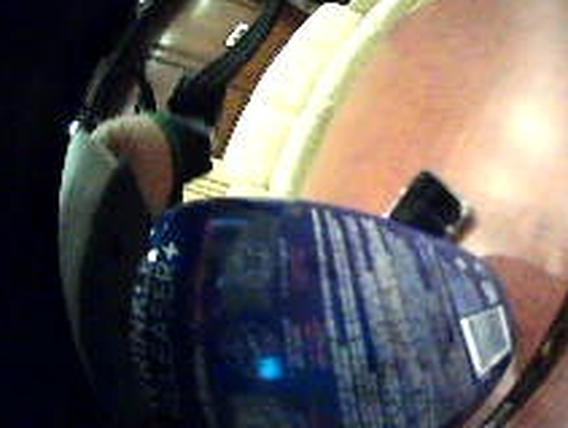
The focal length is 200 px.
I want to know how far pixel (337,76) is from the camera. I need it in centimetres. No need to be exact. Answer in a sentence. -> The distance between the lens and pixel (337,76) is 79 centimetres.
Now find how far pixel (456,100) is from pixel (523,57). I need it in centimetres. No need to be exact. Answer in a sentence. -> Going straight from pixel (523,57) to pixel (456,100) covers 10 centimetres.
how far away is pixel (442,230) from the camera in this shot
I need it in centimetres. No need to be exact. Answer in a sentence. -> From the lens, pixel (442,230) is about 14 centimetres away.
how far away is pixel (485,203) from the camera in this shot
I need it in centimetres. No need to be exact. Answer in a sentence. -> Pixel (485,203) sits 11 centimetres from the camera.
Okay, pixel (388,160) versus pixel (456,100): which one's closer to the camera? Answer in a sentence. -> Weighing pixel (388,160) against pixel (456,100) for camera distance, the nearer is pixel (456,100).
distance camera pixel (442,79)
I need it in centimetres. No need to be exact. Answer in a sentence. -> The camera depth at pixel (442,79) is 19 centimetres.
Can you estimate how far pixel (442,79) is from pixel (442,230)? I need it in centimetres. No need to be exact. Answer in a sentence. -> In the real scene, pixel (442,230) and pixel (442,79) are separated by 23 centimetres, point to point.
